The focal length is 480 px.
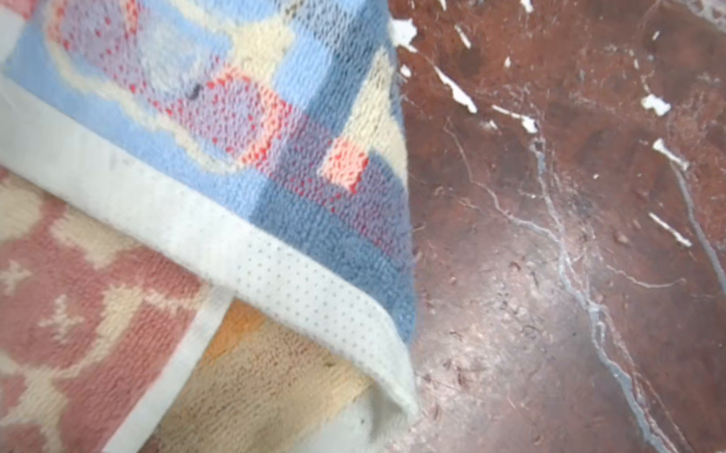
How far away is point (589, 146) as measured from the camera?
16.3cm

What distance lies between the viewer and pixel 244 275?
106 millimetres

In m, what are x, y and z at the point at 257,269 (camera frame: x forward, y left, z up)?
(0.106, 0.024, -0.009)

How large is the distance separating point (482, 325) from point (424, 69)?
73 mm

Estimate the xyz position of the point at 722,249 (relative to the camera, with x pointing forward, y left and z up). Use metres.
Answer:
(0.172, -0.105, -0.006)

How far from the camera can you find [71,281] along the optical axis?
4.13 inches

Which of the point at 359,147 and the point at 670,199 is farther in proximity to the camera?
the point at 670,199

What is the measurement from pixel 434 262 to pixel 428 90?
0.158ft

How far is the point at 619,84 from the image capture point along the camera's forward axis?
0.17 m

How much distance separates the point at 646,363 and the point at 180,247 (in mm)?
140

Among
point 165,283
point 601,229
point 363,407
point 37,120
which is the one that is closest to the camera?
point 37,120

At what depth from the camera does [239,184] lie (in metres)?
0.11

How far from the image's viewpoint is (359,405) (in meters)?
0.14

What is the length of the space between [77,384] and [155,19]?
0.08 meters

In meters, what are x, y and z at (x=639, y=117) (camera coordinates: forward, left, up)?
(0.168, -0.082, 0.032)

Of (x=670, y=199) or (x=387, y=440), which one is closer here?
(x=387, y=440)

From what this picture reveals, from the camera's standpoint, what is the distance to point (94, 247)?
0.11m

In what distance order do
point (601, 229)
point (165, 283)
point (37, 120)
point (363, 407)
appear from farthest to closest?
point (601, 229)
point (363, 407)
point (165, 283)
point (37, 120)

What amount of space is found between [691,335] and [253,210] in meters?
0.14

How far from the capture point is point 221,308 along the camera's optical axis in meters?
0.12

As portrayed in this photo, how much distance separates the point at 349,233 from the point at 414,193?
0.131ft

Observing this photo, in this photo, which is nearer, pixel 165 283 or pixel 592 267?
pixel 165 283

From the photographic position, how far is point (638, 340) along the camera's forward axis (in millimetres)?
164
